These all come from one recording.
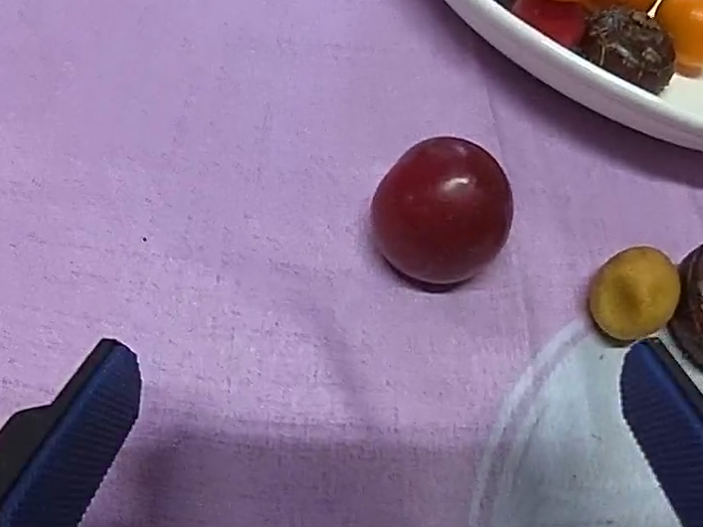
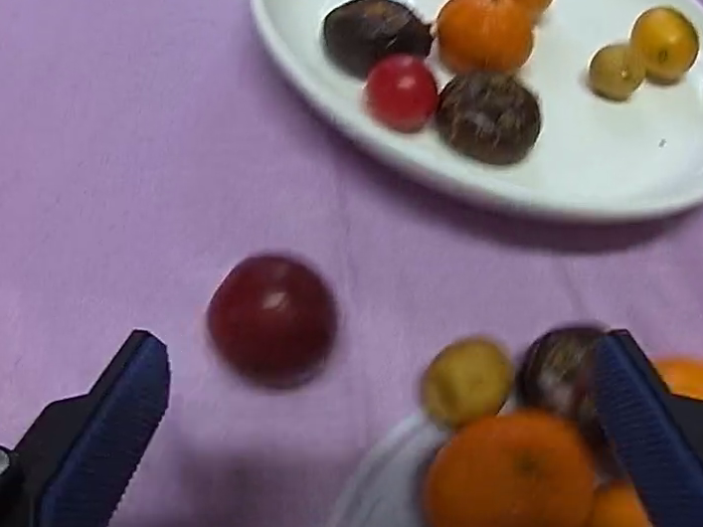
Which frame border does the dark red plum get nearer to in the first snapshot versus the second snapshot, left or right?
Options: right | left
right
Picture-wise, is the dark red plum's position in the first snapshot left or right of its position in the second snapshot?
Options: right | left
right
